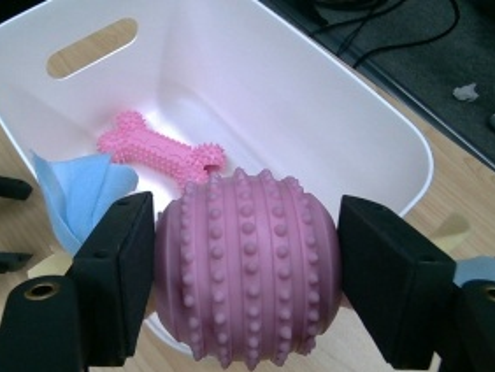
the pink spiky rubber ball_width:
1.8 inches.
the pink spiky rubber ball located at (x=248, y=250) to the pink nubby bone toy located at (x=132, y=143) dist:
11.0 inches.
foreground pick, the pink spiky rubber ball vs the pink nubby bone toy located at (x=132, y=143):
The pink spiky rubber ball.
